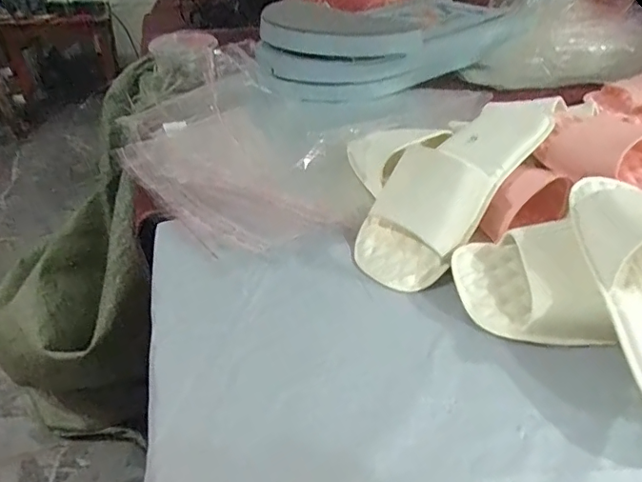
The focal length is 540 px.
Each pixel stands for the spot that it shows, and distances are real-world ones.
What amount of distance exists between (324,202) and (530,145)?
0.226 meters

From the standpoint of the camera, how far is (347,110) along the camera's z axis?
89.6cm

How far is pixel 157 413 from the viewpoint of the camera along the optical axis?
0.412 metres

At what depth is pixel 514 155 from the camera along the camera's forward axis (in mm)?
557

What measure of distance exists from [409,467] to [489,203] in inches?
10.78

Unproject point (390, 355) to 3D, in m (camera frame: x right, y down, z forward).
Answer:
(0.056, 0.092, 0.435)

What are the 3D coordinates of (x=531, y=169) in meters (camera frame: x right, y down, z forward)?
(0.216, -0.074, 0.554)

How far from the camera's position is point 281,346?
0.445 meters

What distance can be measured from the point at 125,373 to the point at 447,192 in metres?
0.714

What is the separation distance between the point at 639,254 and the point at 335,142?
0.355 metres

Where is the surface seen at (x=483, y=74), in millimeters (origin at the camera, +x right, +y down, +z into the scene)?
(304, -311, 1011)

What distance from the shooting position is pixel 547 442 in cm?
37.8

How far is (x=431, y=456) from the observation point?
1.192 ft

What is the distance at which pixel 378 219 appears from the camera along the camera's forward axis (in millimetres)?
556

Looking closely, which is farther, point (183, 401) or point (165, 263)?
point (165, 263)

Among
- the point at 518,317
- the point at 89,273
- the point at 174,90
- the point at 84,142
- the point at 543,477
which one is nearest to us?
the point at 543,477

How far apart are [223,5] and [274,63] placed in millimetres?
687

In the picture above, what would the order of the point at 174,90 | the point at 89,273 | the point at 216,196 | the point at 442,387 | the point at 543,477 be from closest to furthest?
the point at 543,477 < the point at 442,387 < the point at 216,196 < the point at 174,90 < the point at 89,273

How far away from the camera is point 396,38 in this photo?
0.855 meters

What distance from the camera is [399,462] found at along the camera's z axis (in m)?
0.358

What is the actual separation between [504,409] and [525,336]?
0.074 metres

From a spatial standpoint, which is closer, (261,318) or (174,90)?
(261,318)
